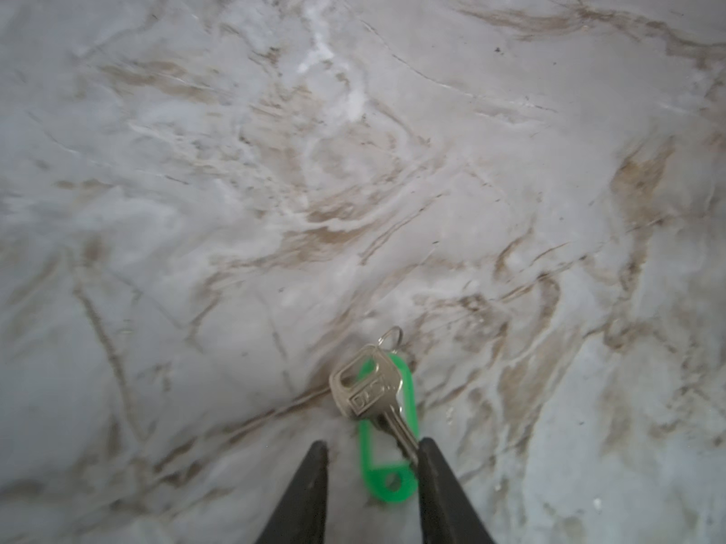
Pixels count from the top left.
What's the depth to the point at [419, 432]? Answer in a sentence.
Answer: It's 4.5 inches away.
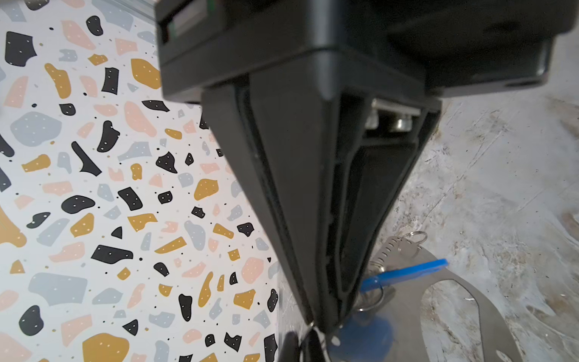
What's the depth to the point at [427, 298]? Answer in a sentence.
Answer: It's 12.8 inches away.
